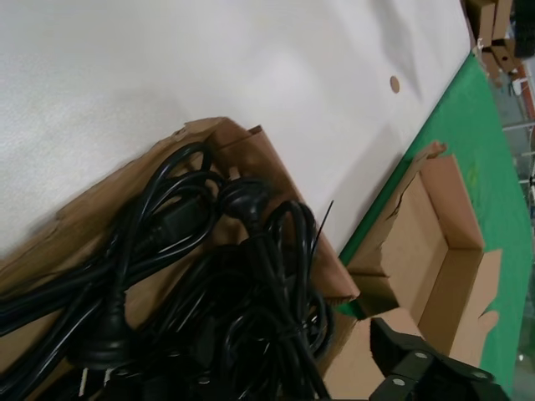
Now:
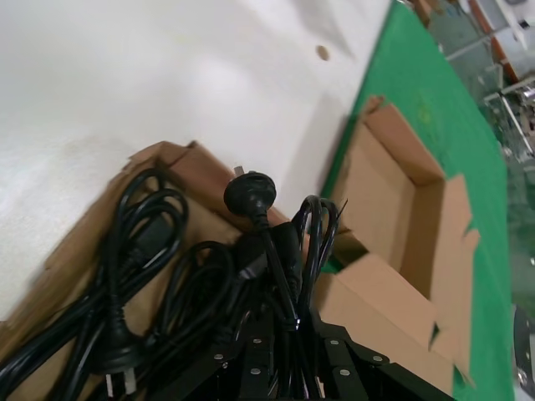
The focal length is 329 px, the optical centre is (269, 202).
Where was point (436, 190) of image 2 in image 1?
[471, 259]
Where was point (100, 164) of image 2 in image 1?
[147, 123]
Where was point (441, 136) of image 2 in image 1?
[483, 204]
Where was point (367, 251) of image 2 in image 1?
[397, 305]
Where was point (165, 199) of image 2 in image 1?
[205, 181]
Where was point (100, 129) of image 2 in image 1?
[159, 86]
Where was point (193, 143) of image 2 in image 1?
[257, 129]
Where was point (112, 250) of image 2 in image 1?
[135, 220]
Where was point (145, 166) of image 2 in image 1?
[197, 139]
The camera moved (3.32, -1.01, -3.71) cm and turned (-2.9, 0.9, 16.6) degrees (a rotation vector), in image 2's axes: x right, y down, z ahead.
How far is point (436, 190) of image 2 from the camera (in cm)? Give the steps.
Same point in image 1: (471, 259)
Lens distortion: small
Without the rotation = (471, 259) rotated by (2.9, -0.9, -16.6) degrees = (469, 183)
Parallax in x = 469 - 436 = 33 px
Pixels from centre = 469 - 269 = 200 px
Depth = (focal length · move right - pixels from centre · move ahead) / parallax = (329 · 3.32 - 200 · (-3.71)) / 33 = (1092.28 - (-742)) / 33 = 1834.28 / 33 = 55.6 cm
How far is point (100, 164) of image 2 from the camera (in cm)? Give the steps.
Same point in image 1: (147, 123)
Lens distortion: small
Without the rotation = (147, 123) rotated by (2.9, -0.9, -16.6) degrees = (120, 145)
Parallax in x = 120 - 100 = 20 px
Pixels from centre = 120 - 269 = -149 px
Depth = (focal length · move right - pixels from centre · move ahead) / parallax = (329 · 3.32 - (-149) · (-3.71)) / 20 = (1092.28 - 552.79) / 20 = 539.49 / 20 = 27.0 cm
